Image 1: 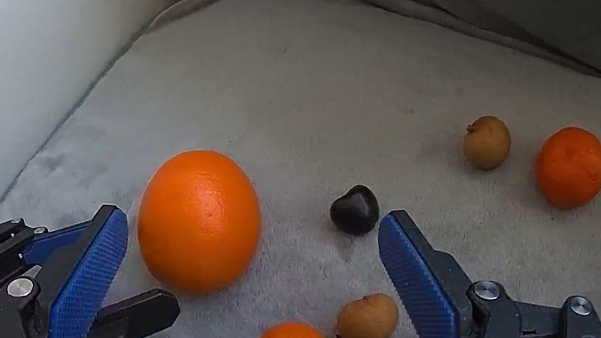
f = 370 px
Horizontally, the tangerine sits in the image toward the left.
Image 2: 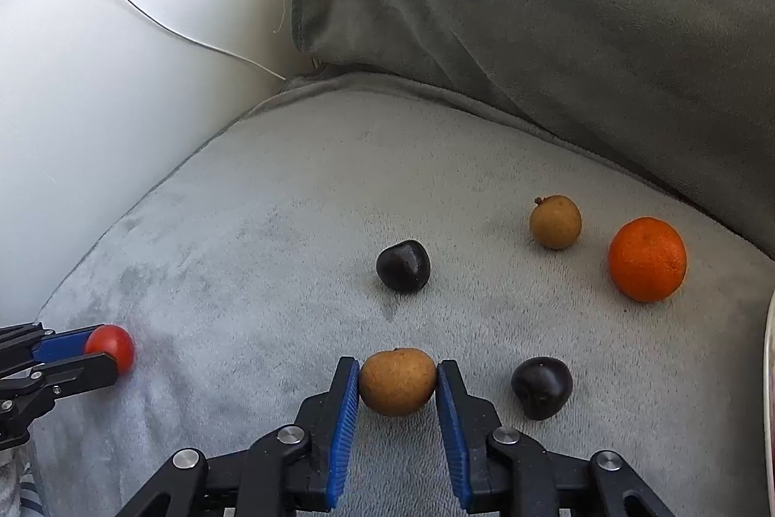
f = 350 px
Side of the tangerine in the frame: right.
